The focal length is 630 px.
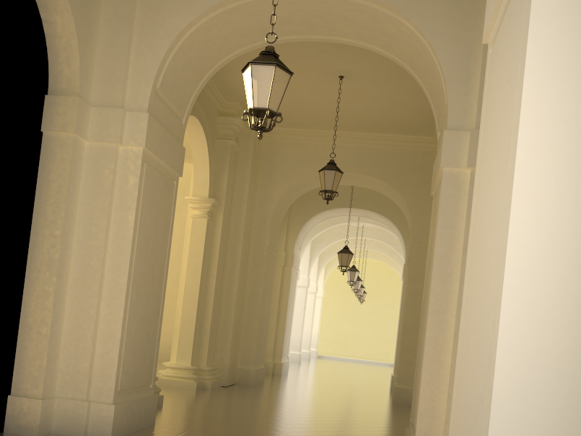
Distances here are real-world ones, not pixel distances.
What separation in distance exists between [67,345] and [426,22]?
570 centimetres

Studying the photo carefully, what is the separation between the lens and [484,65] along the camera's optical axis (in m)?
7.40

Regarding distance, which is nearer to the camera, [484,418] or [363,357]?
[484,418]

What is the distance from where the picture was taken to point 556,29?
285cm

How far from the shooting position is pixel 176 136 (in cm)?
907

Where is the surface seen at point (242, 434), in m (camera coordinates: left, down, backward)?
(0.67, 3.04, -8.57)

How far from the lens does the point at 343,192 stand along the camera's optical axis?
20.8m

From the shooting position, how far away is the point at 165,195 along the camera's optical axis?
8.78 metres

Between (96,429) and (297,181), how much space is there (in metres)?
10.1

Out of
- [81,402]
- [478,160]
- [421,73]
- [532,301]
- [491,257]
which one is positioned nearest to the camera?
[532,301]

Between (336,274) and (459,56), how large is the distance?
116 ft

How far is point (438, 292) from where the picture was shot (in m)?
7.09

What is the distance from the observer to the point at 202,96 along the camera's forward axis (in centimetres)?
1373

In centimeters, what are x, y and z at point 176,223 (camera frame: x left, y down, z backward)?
(383, 20, -2139)

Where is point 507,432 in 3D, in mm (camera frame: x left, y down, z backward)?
(-913, 893, -2562)

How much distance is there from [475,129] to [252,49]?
369 cm

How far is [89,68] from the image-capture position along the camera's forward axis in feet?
26.2

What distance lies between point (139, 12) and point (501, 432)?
23.6ft

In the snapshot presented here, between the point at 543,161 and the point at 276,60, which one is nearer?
the point at 543,161

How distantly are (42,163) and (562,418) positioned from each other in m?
6.68

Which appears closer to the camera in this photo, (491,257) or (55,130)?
(491,257)

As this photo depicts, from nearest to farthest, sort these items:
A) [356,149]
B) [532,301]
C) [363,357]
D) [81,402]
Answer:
[532,301]
[81,402]
[356,149]
[363,357]

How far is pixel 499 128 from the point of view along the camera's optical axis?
3.35 meters
